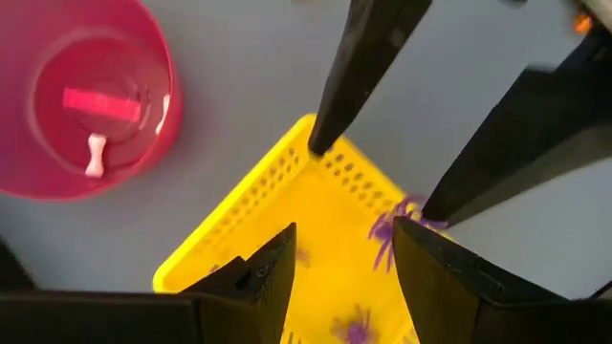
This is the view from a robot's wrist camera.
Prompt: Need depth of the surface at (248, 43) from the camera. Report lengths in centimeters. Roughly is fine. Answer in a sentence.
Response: Seen from the camera, the surface at (248, 43) lies at a depth of 20 centimeters.

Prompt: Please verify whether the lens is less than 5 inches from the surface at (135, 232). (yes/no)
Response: No

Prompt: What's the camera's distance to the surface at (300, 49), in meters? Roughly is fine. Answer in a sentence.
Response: The distance from the camera to the surface at (300, 49) is 0.21 meters.

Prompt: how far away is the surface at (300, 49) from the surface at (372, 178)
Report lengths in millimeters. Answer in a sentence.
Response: The actual distance between the surface at (372, 178) and the surface at (300, 49) is close to 108 millimeters.

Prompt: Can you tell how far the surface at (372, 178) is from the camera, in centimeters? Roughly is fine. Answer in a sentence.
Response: The surface at (372, 178) sits 15 centimeters from the camera.

